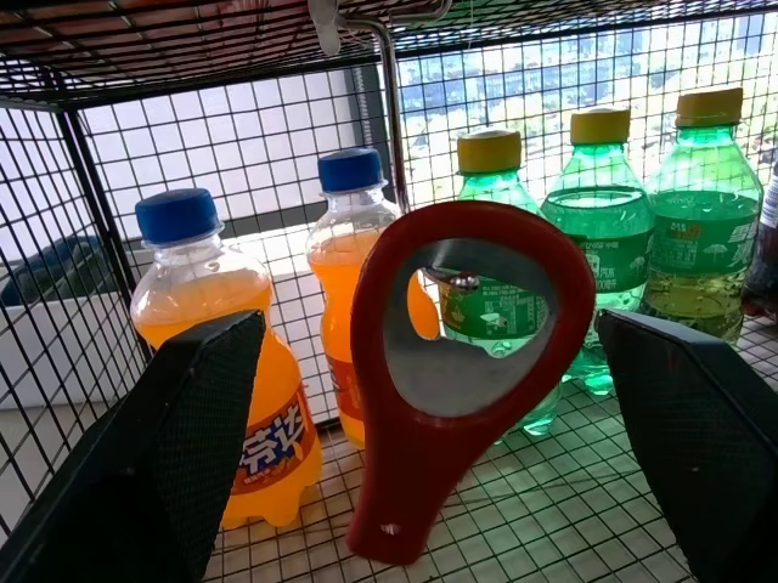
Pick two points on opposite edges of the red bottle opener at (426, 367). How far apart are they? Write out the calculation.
Actual span ≈ 3.8 cm
Opposite edges: (353, 309), (505, 431)
Span in the image = √((505 − 353)² + (431 − 309)²) = 195 px
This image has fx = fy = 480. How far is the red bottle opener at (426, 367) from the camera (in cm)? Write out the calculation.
Distance from the camera = focal length × actual span / span in the image = 480 × 3.8 / 195 = 9.4 cm
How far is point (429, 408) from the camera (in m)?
0.092
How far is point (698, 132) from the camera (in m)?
0.262
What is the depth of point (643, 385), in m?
0.084
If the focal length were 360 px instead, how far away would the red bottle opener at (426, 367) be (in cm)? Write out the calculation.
Distance from the camera = focal length × actual span / span in the image = 360 × 3.8 / 195 = 7.0 cm
